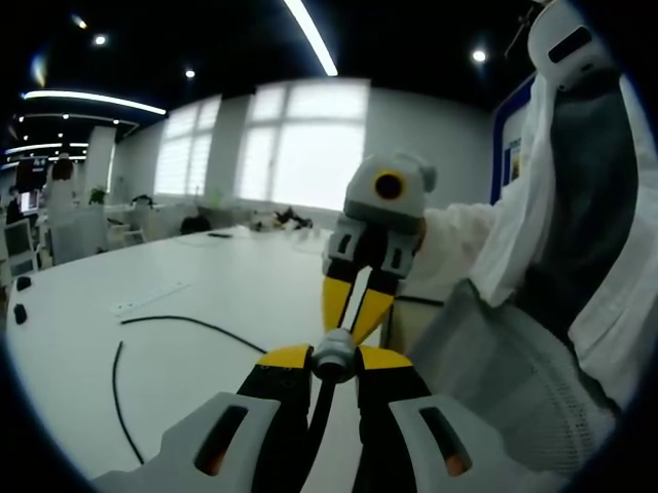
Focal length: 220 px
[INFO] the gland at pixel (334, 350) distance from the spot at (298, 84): 2.993 m.
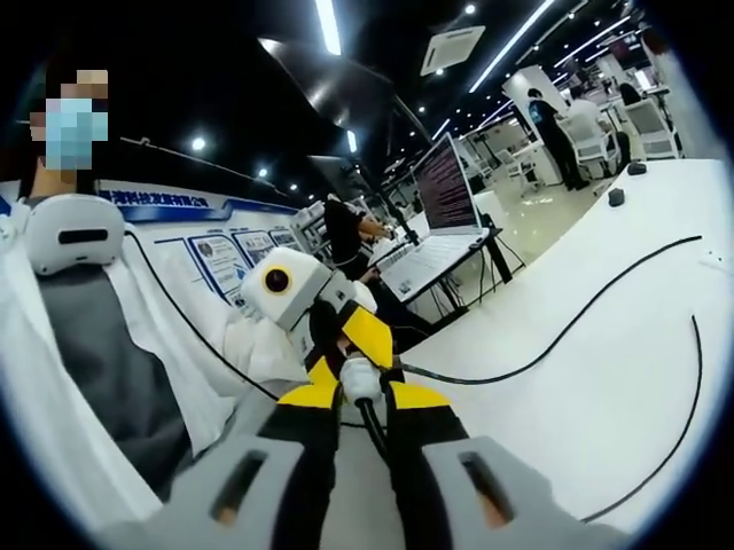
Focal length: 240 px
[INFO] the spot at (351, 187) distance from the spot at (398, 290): 1.168 m.
